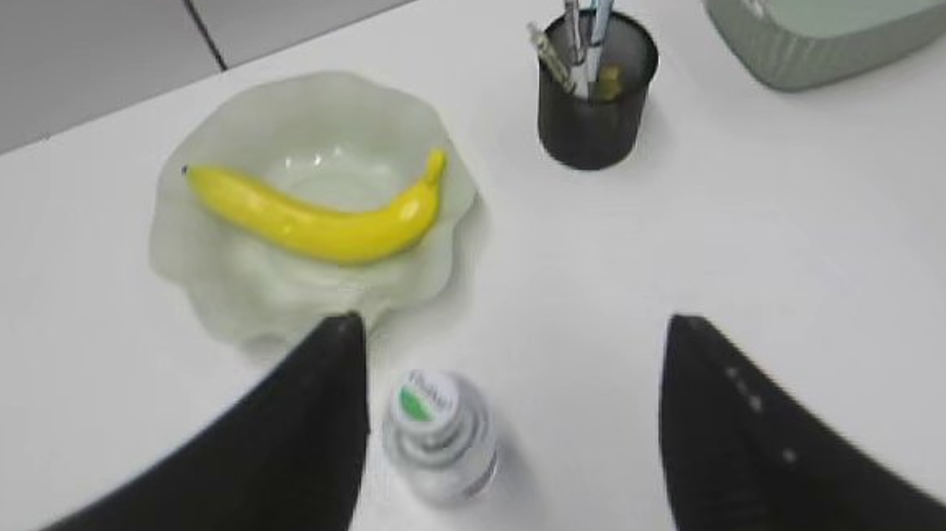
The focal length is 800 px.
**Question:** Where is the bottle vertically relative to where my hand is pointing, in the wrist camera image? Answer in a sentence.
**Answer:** To line the gripper up with the bottle in its own frame, it must move 0.177 meters down.

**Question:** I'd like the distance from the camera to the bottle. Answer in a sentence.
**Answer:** Relative to the camera, the bottle sits at a depth of 0.369 meters.

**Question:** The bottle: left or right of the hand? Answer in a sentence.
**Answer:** The lateral correction needed for the bottle is to the left.

